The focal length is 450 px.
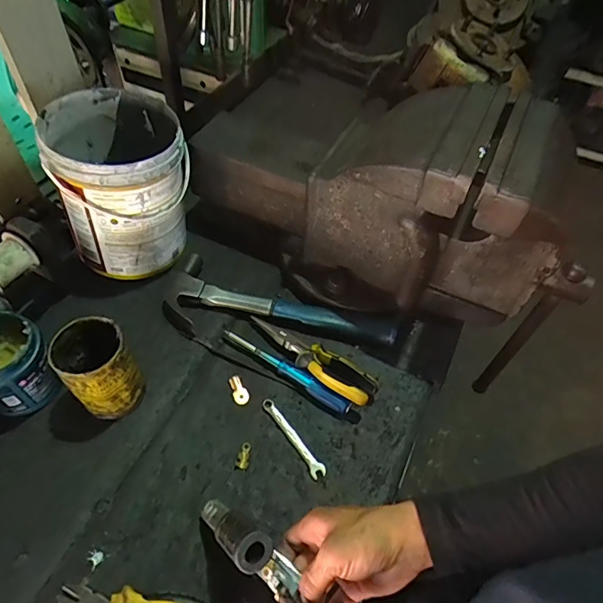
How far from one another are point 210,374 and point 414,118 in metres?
0.41

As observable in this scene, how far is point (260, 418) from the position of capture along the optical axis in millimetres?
572

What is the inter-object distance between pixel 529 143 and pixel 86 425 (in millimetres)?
636

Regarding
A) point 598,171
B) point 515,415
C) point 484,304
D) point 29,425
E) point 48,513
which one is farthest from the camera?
point 598,171

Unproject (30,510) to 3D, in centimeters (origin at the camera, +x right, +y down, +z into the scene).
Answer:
(-29.8, 23.0, 49.8)

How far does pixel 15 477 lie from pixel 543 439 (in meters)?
1.51

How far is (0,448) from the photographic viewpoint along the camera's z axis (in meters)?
0.53

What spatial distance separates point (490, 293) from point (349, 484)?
0.31 meters

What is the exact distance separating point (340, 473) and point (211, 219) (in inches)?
17.95

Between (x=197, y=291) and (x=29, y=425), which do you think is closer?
(x=29, y=425)

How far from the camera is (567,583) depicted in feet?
0.98

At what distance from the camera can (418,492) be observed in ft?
4.29

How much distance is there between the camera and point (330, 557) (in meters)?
0.38

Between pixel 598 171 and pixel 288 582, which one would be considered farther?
pixel 598 171

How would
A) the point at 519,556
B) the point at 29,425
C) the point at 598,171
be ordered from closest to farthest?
the point at 519,556 → the point at 29,425 → the point at 598,171

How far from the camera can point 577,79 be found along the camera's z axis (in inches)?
78.73

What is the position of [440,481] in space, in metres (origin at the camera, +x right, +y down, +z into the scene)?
(0.427, 0.554, 1.395)

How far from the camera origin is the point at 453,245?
56.8 cm

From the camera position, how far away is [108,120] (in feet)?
2.17

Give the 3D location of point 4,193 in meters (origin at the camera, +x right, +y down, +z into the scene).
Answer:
(-0.667, -0.244, 1.016)

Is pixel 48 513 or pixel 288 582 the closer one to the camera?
pixel 288 582

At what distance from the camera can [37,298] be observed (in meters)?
0.64

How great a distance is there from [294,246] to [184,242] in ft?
0.59
